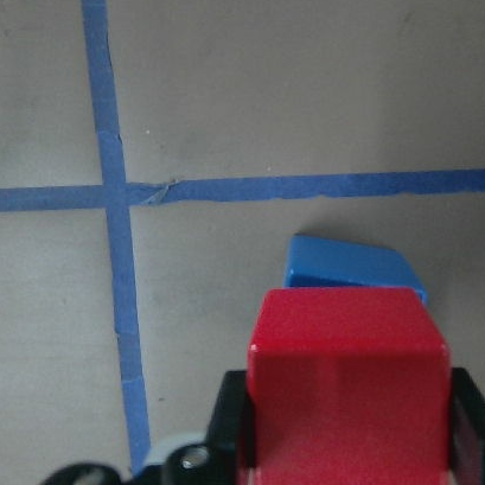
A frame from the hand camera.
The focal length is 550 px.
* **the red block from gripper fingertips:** 2.8 cm
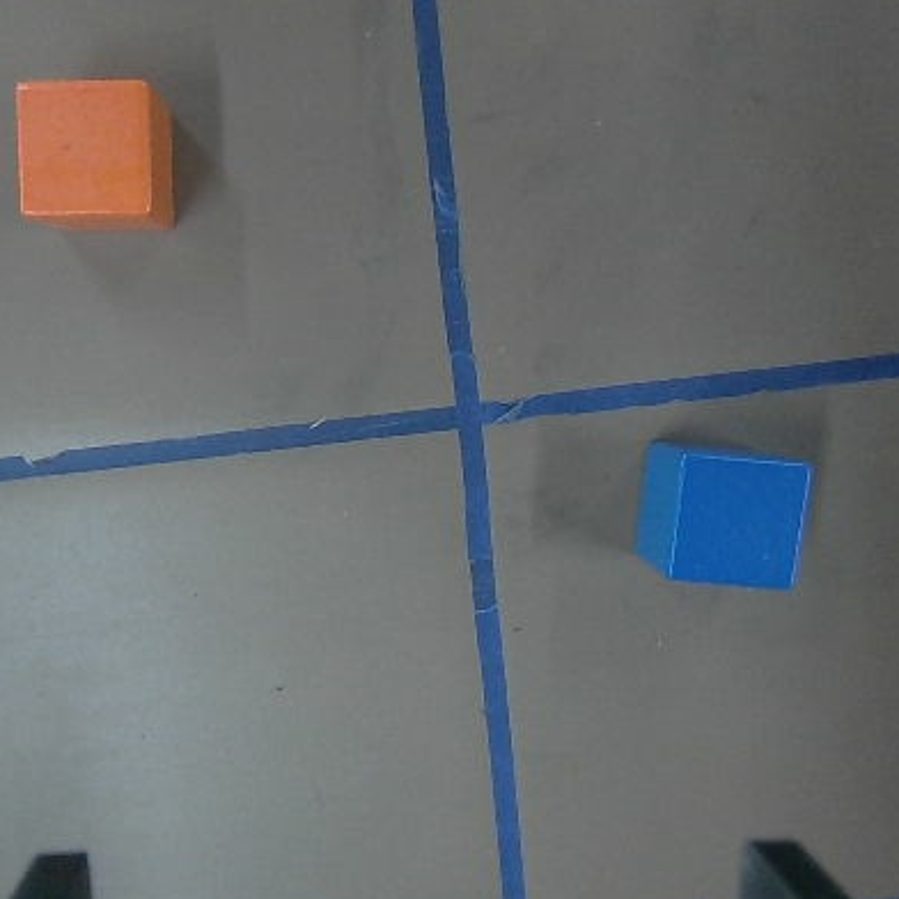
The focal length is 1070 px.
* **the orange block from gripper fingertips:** 31.2 cm
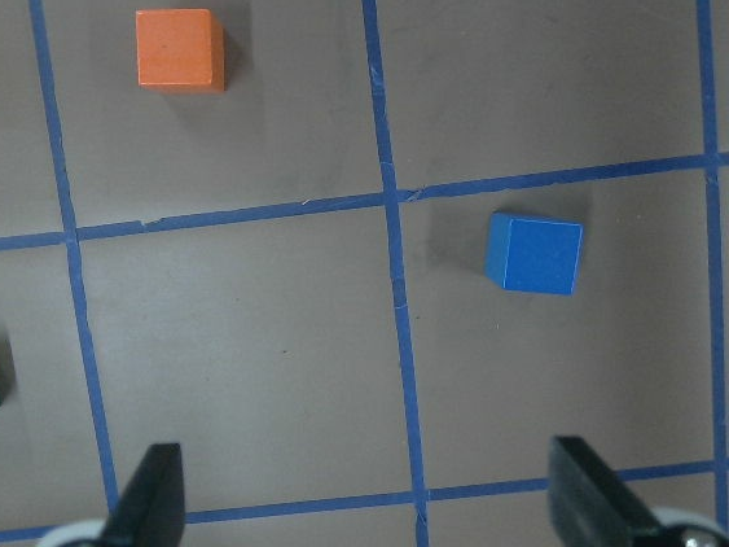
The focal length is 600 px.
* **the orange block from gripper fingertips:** 30.9 cm
